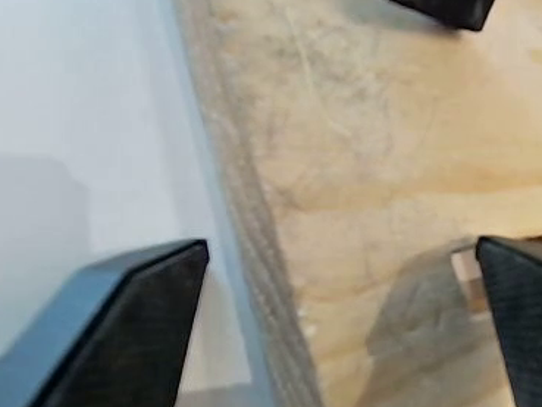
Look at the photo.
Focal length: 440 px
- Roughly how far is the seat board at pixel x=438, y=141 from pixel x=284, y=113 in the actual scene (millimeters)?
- Roughly 40 mm
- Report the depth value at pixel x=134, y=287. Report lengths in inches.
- Roughly 2.8 in
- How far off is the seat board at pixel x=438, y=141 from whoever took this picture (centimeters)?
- Roughly 11.0 cm
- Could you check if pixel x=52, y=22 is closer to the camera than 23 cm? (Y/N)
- Y
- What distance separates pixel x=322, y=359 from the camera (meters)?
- Roughly 0.082 m
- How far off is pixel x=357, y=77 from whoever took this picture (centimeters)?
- Roughly 11.2 cm
